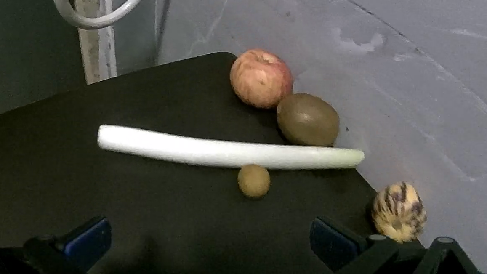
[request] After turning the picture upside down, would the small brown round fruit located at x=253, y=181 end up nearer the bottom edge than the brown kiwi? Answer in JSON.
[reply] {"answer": "no"}
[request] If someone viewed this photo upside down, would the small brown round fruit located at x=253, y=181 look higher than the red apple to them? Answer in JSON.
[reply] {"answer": "yes"}
